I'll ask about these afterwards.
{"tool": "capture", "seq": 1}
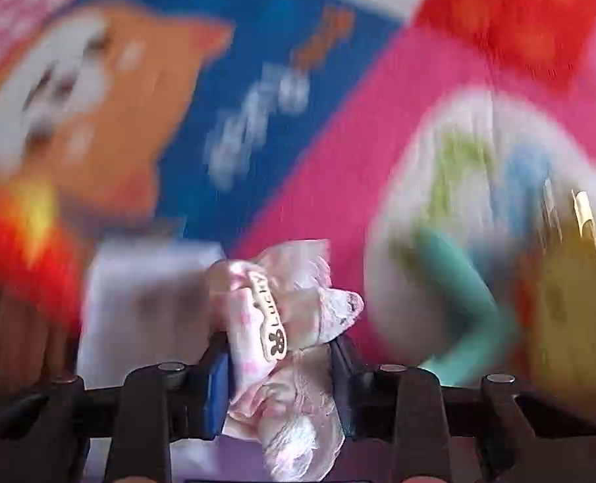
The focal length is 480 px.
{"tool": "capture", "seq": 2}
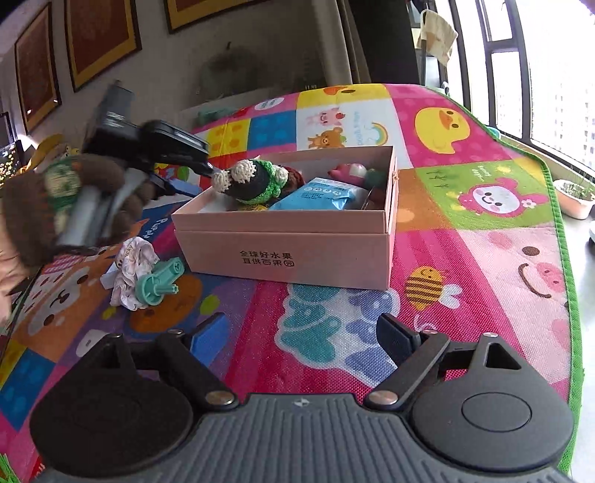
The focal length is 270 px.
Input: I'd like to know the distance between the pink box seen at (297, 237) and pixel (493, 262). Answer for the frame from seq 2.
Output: About 181 mm apart.
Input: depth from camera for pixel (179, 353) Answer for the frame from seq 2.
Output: Roughly 74 mm.
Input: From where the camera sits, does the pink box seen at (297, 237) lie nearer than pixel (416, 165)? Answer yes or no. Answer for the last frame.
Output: Yes
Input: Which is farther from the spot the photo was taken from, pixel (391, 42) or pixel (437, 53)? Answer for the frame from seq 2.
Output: Pixel (437, 53) is further.
